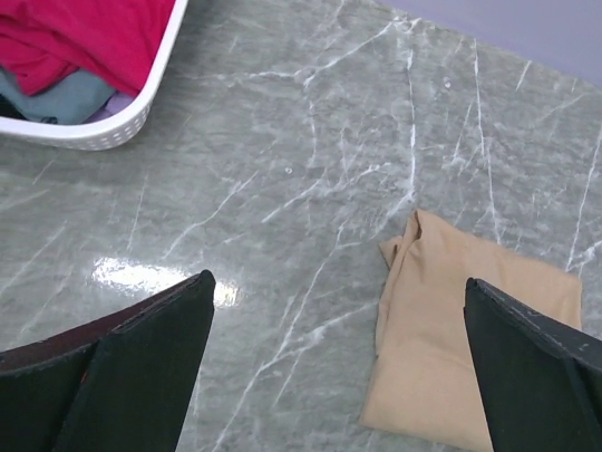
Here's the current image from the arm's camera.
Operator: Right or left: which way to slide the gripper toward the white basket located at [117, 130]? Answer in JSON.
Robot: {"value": "left"}
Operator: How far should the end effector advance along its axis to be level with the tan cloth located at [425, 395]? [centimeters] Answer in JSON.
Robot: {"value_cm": 7.1}
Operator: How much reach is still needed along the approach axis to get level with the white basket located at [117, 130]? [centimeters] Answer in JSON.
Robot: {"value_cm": 23.7}
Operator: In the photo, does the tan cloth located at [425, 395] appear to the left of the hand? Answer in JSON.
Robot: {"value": false}
